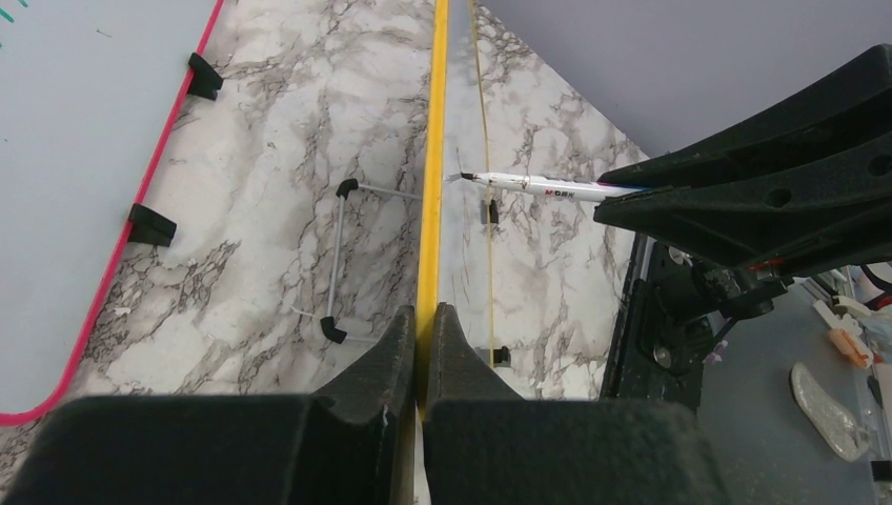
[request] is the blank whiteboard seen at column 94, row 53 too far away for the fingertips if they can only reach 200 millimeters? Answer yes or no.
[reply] Yes
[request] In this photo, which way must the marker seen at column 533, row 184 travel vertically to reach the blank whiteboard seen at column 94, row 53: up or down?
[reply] Up
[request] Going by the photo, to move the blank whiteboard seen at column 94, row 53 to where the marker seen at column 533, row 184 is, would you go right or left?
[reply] Right
